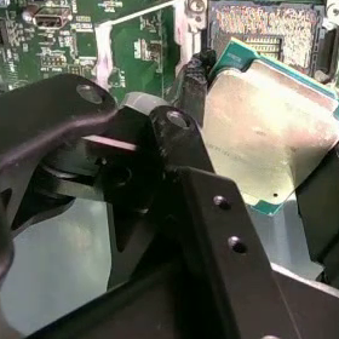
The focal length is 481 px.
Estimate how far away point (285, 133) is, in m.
0.14
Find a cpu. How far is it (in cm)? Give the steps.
Position in the image: (270, 131)
Edge pixels: (207, 89), (319, 164)
Apparent span = √((319 - 207)² + (164 - 89)²) = 135 px
Physical span ≈ 4.0 cm
Distance = focal length · physical span / apparent span = 481 · 4.0 / 135 = 14.3 cm
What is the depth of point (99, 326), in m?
0.07
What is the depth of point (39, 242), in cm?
25.5
